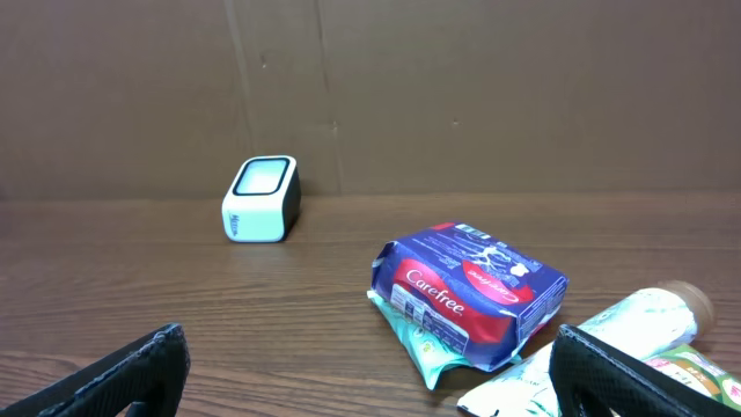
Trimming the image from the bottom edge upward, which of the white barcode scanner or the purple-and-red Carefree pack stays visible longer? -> the white barcode scanner
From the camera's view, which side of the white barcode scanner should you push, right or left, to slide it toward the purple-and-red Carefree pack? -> left
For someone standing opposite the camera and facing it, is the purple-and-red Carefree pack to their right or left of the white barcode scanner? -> left
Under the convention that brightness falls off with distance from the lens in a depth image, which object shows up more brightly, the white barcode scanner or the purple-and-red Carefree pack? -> the purple-and-red Carefree pack
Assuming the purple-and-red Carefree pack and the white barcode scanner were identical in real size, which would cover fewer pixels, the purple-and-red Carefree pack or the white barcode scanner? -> the white barcode scanner
